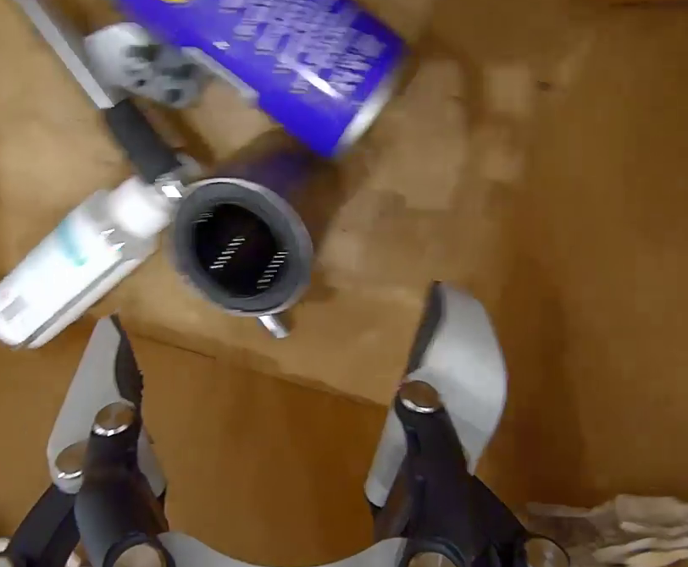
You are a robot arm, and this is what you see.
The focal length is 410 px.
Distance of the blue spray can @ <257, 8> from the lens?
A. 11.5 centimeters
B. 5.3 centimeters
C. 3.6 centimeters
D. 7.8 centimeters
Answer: A
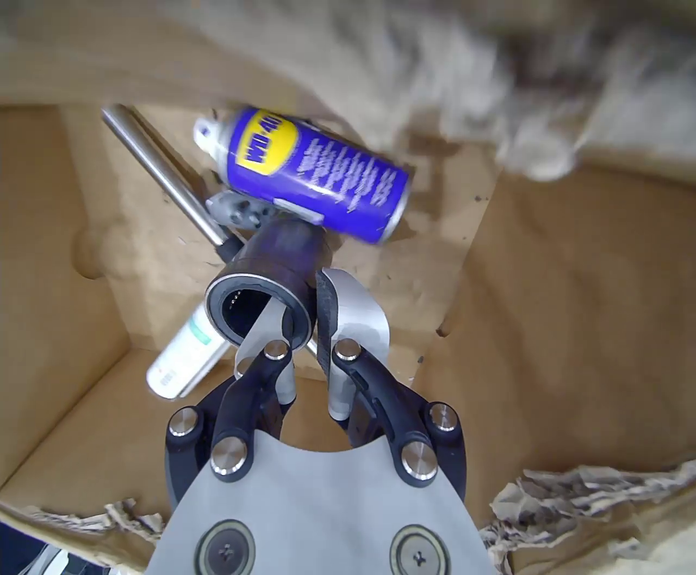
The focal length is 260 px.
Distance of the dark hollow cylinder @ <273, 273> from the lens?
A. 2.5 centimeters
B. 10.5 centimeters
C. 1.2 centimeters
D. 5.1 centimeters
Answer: B
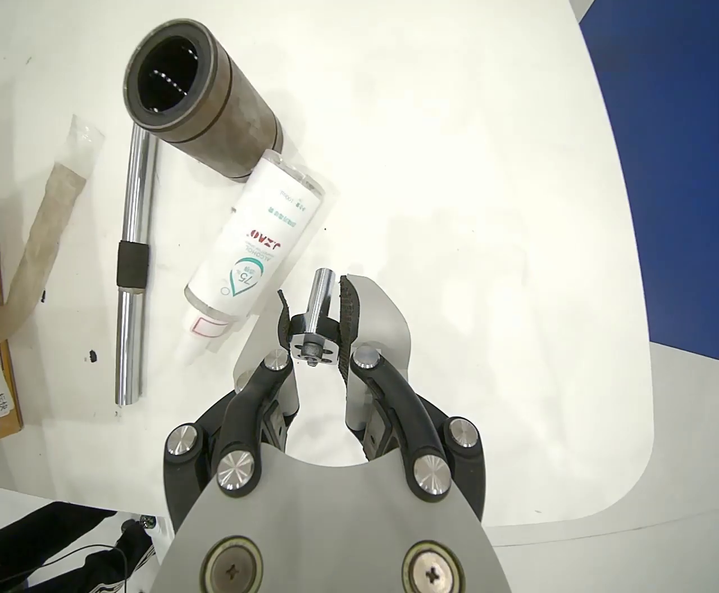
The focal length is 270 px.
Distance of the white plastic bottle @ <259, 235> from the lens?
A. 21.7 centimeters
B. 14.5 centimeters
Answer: B
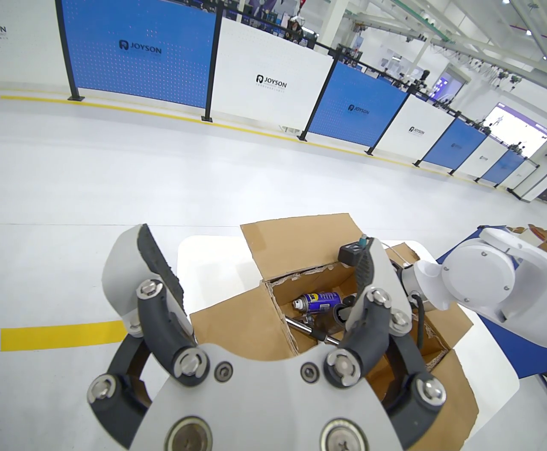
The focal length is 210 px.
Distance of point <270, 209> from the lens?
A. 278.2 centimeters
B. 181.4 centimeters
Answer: B
